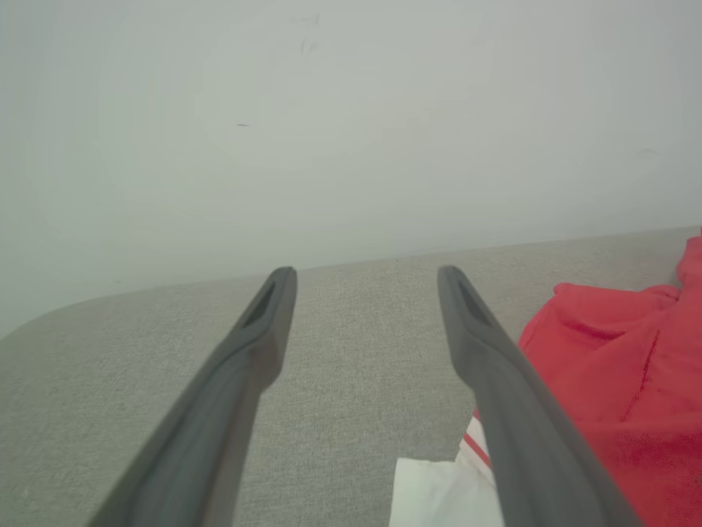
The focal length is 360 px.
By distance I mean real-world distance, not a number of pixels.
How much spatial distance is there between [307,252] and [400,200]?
17.9 centimetres

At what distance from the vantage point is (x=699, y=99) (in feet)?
1.654

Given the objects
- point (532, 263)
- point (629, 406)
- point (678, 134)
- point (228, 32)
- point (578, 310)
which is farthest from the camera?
point (678, 134)

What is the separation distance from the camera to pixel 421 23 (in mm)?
463

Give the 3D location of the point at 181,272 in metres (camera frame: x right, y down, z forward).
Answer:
(-0.287, 0.015, 0.632)

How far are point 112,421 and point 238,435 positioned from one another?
0.857 feet

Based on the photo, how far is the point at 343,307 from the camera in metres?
0.363

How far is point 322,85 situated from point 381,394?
424 mm

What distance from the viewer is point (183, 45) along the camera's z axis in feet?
1.554

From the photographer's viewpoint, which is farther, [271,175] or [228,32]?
[271,175]

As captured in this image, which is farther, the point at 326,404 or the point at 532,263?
the point at 532,263

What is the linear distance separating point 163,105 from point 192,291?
10.66 inches

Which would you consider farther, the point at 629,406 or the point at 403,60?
the point at 403,60

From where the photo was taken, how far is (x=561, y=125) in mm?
526

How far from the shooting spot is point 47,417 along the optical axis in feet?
0.933

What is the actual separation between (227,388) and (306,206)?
0.519m

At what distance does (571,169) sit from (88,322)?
0.707 m

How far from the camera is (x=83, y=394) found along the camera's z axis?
301 mm

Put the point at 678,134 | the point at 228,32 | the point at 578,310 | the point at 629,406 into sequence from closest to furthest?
1. the point at 629,406
2. the point at 578,310
3. the point at 228,32
4. the point at 678,134

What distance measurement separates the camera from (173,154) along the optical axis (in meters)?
0.540

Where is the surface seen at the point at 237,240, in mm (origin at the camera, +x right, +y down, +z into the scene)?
(-186, -39, 603)

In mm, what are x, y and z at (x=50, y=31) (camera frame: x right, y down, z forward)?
(-393, -302, 464)

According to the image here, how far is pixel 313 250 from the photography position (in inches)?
24.14
